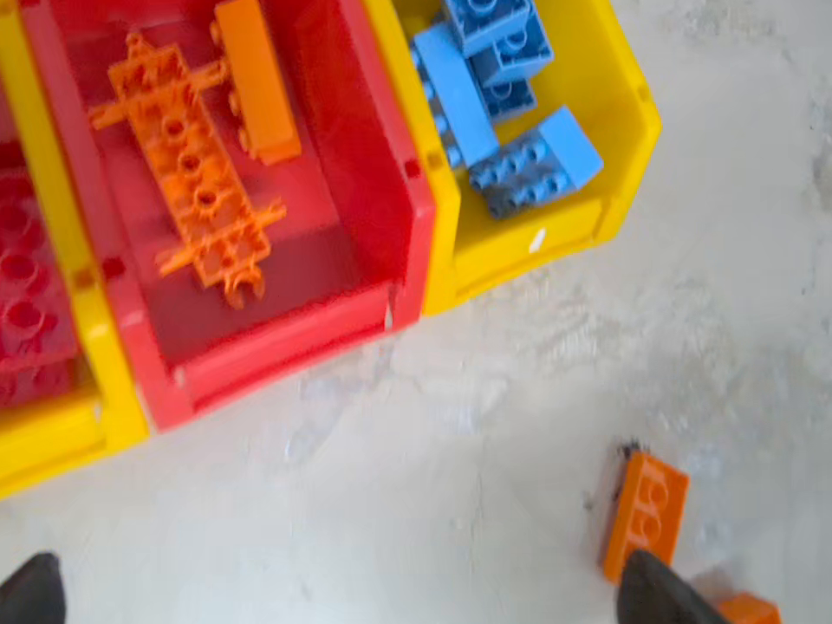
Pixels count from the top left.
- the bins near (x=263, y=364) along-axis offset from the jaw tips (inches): 5.0
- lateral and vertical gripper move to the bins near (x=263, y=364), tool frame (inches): left 1.3 and down 2.2
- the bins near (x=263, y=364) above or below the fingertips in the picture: above
